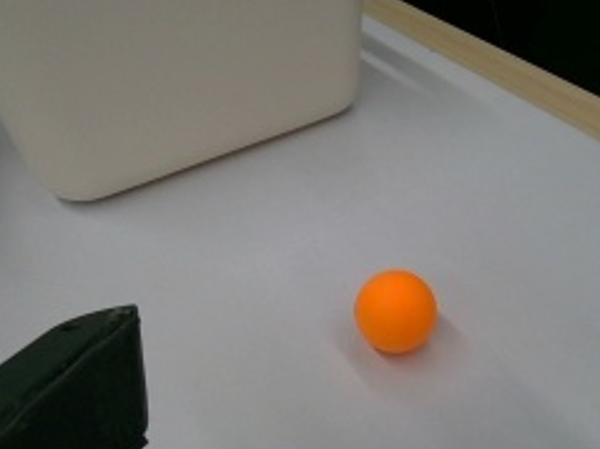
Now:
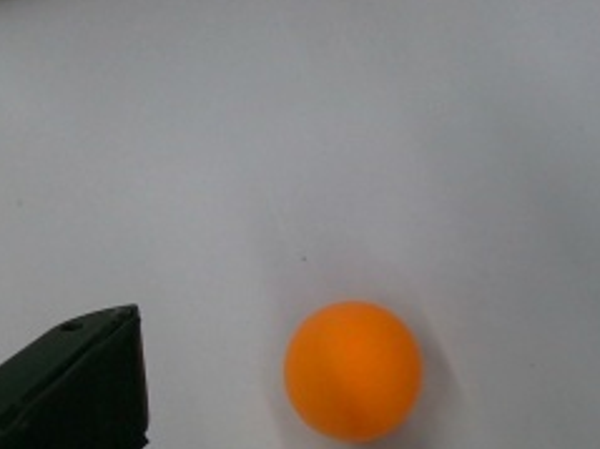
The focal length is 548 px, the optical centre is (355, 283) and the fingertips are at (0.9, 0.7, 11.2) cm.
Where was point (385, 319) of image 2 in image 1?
[413, 278]
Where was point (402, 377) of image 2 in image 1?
[423, 309]
